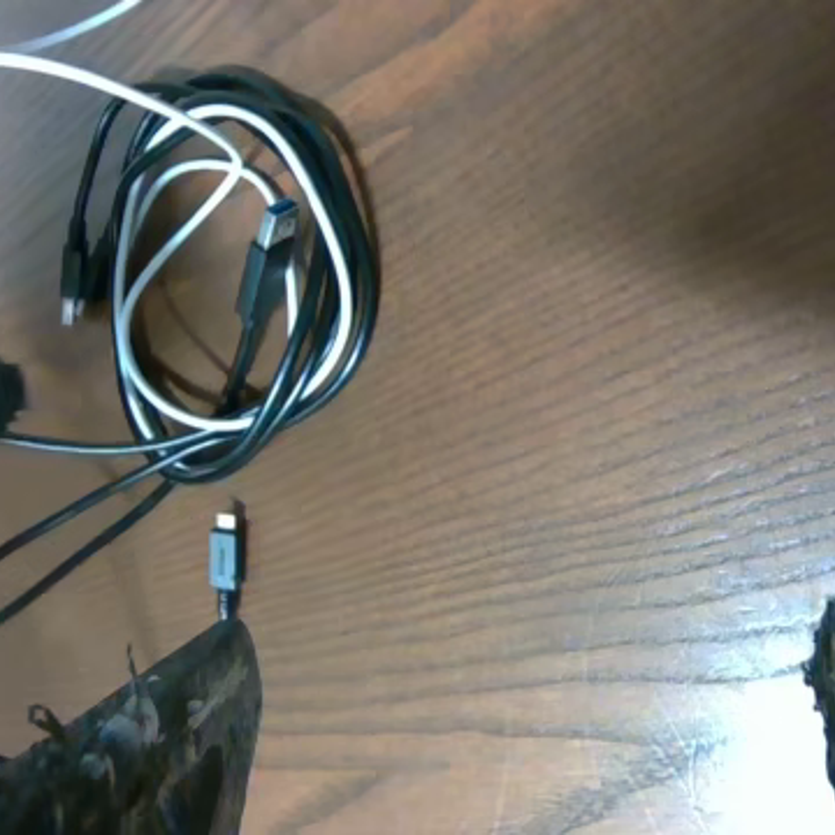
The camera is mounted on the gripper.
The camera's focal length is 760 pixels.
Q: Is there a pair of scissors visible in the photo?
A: No, there is not.
Q: Exercise: find the lateral displacement from the fingertips to the coil at (235, 256).
A: 3.8 inches left.
Q: The coil at (235, 256) relative to the end effector axis, up/down, as seen from the wrist camera?
A: 0.5 inches up.
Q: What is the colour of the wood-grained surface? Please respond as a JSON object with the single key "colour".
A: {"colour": "brown"}
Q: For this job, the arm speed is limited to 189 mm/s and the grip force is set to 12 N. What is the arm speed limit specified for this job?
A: The arm speed limit is 189 mm/s.
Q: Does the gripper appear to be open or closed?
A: The gripper appears to be open.
